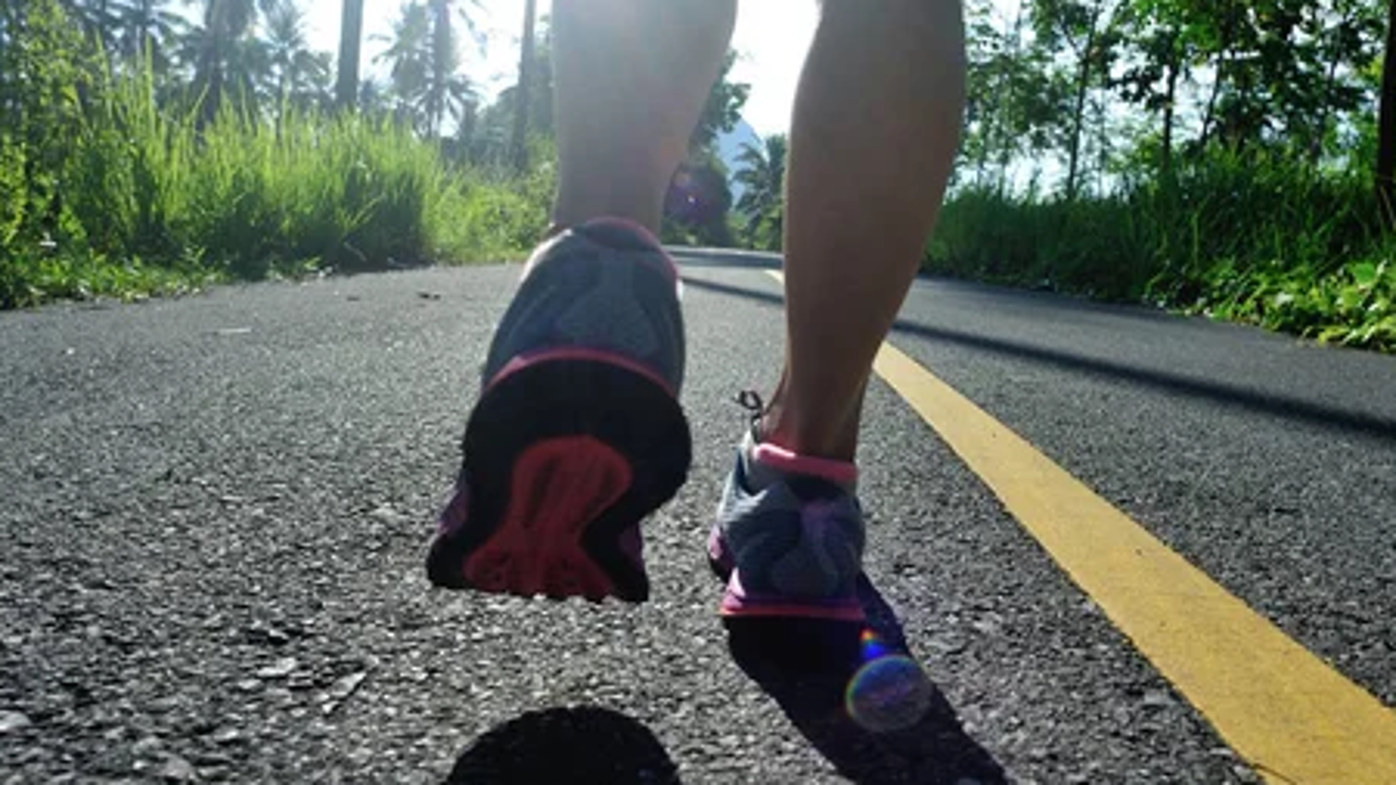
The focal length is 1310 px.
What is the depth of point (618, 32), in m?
0.663
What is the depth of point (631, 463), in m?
0.542
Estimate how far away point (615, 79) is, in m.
0.659
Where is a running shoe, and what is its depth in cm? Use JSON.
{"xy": [572, 426], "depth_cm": 53.9}
